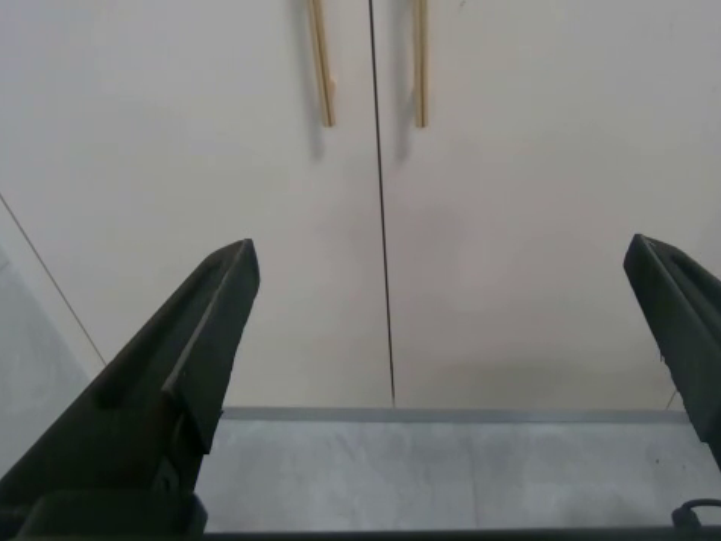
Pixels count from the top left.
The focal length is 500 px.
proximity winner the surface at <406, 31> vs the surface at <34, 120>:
The surface at <406, 31>
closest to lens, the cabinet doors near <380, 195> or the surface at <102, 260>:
The cabinet doors near <380, 195>
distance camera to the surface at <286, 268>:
0.515 m
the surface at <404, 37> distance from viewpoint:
0.360 m
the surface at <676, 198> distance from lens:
0.422 m
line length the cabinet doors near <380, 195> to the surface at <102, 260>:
0.300 m
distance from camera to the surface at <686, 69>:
0.353 m
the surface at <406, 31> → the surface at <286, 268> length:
0.257 m
